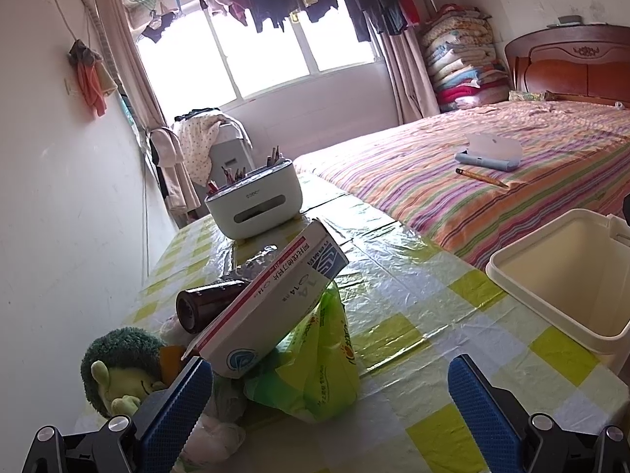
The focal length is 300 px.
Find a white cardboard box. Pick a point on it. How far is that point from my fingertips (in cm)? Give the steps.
Where the fingertips would meet: pixel (328, 357), depth ≈ 13.1 cm
White cardboard box: pixel (274, 300), depth ≈ 19.3 cm
Forward = object depth - fingertip depth = 19.3 - 13.1 = 6.2 cm
Right of the fingertips ≈ -3.5 cm
Down from the fingertips ≈ -2.1 cm
Straight-line distance = √(forward² + right² + down²) = √(6.2² + (-3.5)² + (-2.1)²) = 7.4 cm
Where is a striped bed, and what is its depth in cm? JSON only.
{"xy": [522, 168], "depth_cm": 47.6}
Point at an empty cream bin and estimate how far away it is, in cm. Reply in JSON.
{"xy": [580, 280], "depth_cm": 31.0}
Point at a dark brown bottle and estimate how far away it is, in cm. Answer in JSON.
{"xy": [208, 300], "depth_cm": 26.1}
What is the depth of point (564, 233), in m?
0.302
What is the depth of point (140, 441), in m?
0.061
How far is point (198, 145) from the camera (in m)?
1.878
